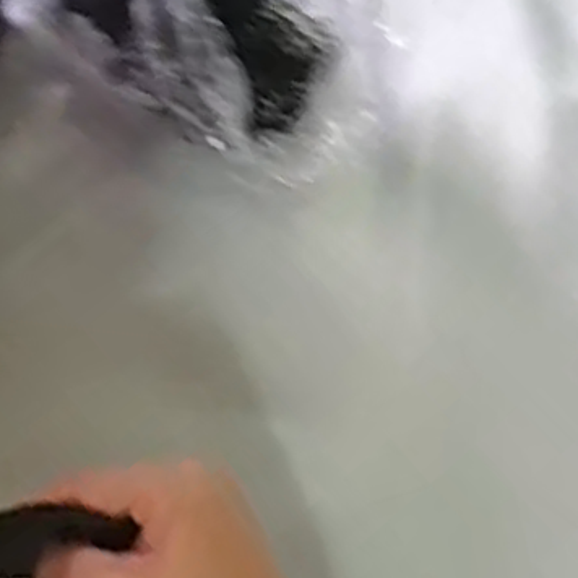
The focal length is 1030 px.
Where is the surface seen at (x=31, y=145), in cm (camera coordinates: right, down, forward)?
(-14.4, -8.1, 56.0)

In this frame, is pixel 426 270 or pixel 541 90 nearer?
pixel 426 270

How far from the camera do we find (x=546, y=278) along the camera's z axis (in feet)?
1.851

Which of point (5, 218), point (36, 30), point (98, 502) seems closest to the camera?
point (98, 502)

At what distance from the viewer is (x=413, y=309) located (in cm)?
54.2

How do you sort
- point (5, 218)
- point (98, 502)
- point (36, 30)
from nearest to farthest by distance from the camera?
point (98, 502) → point (5, 218) → point (36, 30)

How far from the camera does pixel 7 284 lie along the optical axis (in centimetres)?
50.6

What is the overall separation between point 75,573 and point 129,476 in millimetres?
35

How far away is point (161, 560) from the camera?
339mm

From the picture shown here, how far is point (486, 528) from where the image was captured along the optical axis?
1.626ft

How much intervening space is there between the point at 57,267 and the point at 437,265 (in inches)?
7.83

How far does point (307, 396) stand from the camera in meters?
0.508

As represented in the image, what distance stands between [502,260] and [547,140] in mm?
95

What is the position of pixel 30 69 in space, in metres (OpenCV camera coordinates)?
(-0.157, -0.134, 0.602)

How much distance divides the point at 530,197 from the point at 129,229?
22.4 centimetres

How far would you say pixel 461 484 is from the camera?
50.2 cm

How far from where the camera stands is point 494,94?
0.623 m

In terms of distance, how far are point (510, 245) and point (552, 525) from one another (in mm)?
148

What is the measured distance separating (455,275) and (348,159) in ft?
0.275

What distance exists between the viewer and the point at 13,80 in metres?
0.602

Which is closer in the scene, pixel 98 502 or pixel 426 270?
pixel 98 502

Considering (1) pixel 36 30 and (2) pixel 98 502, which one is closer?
(2) pixel 98 502

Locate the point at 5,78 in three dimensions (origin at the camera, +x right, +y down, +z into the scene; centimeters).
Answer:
(-17.2, -12.8, 60.2)
